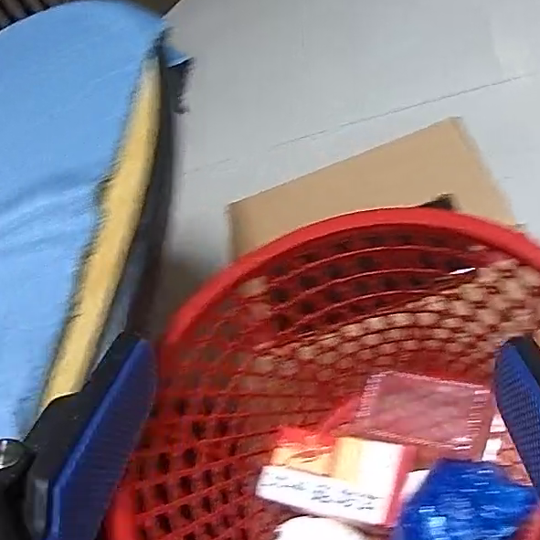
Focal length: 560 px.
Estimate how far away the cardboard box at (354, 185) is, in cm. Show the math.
Actual size ~ 21.8 cm
Endpoints: (241, 199), (488, 170)
Size in the image = sqrt((488 - 241)**2 + (199 - 170)**2) = 249 px
Depth = focal length * actual size / size in the image = 560 * 21.8 / 249 = 49.0 cm
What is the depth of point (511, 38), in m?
1.23
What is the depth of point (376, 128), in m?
1.21
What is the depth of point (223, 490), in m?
0.28
